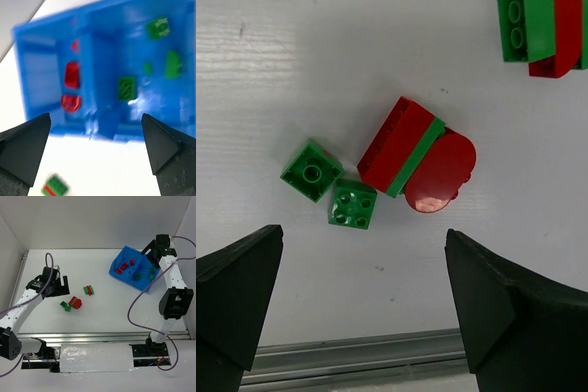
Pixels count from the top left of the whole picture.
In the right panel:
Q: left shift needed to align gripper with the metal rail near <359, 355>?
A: yep
